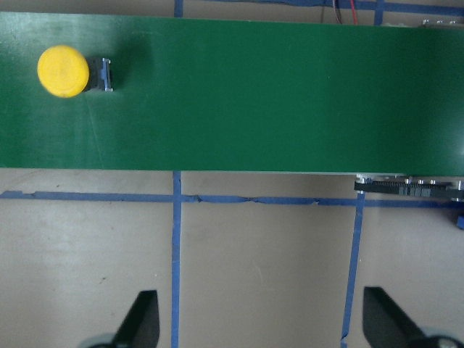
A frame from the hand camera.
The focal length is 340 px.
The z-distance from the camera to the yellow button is 295 mm.
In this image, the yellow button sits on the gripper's left.
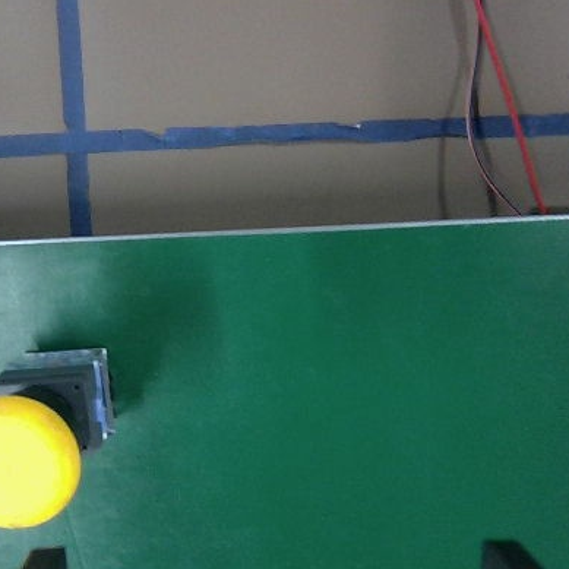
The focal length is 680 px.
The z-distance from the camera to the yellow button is 202 mm.
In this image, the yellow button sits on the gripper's left.
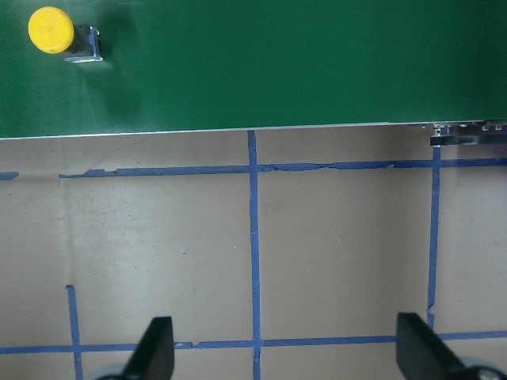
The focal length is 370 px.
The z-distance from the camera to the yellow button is 332 mm.
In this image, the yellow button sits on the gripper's left.
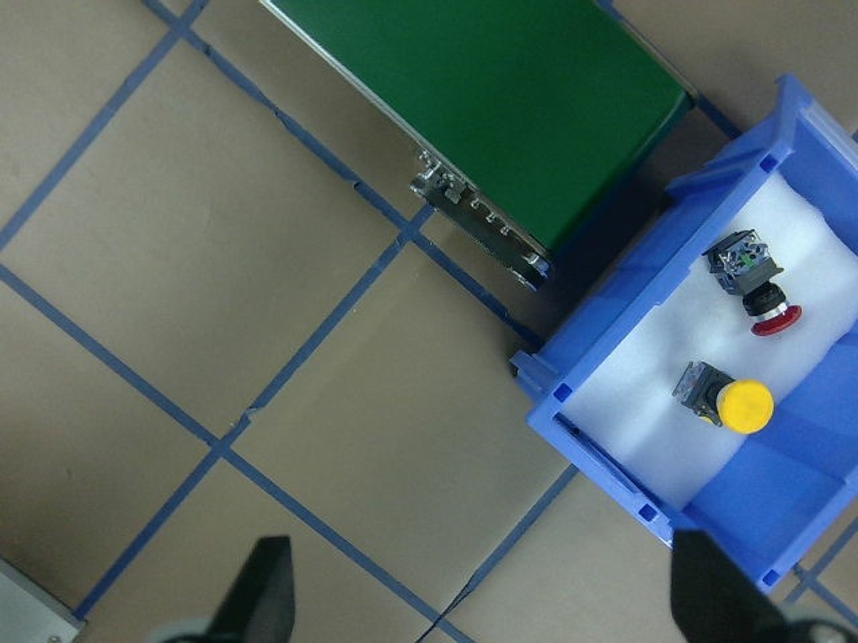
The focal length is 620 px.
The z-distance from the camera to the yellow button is 432 mm.
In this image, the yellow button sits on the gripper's right.
